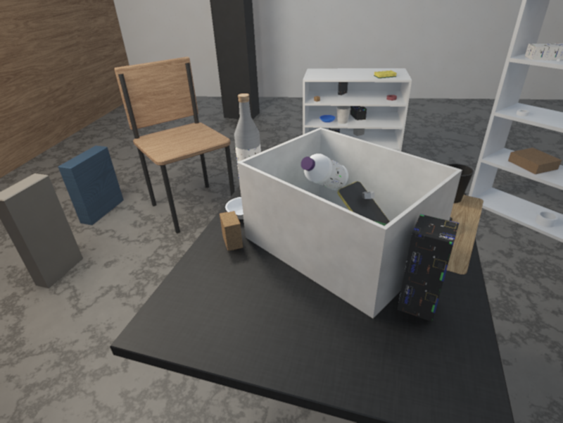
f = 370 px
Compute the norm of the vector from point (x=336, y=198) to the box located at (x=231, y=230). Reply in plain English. From point (x=336, y=198) to the box located at (x=231, y=230) it is 355 mm.
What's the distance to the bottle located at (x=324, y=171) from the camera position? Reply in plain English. The bottle located at (x=324, y=171) sits 832 mm from the camera.
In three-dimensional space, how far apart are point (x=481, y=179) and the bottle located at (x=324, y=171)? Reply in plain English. The actual distance between point (x=481, y=179) and the bottle located at (x=324, y=171) is close to 1826 mm.
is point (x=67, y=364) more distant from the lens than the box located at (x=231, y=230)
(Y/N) Y.
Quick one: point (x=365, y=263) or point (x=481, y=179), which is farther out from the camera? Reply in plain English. Checking point (x=481, y=179) against point (x=365, y=263), the farther from the camera turns out to be point (x=481, y=179).
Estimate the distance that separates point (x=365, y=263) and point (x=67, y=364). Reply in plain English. The actual distance between point (x=365, y=263) and point (x=67, y=364) is close to 1327 mm.
